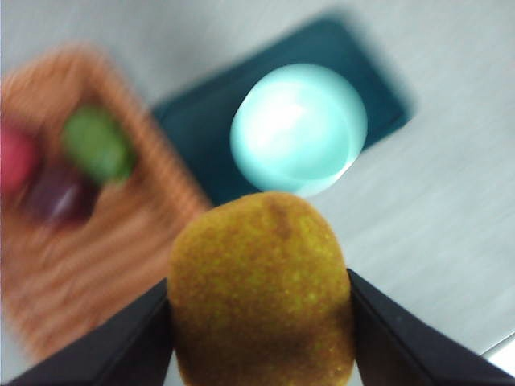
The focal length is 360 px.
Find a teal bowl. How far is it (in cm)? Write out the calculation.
Position in the image: (299, 126)
Edge pixels: (248, 179), (346, 81)
Apparent size = sqrt((346 - 248)**2 + (179 - 81)**2) = 139 px
Actual size ~ 16.1 cm
Distance from the camera = focal length * actual size / apparent size = 360 * 16.1 / 139 = 41.7 cm
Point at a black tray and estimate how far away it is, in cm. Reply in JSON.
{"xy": [195, 118], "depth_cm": 40.6}
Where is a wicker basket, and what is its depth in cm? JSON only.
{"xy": [67, 279], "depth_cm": 37.3}
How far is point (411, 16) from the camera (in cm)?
43.8
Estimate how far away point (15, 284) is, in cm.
33.2
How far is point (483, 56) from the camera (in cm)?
43.4
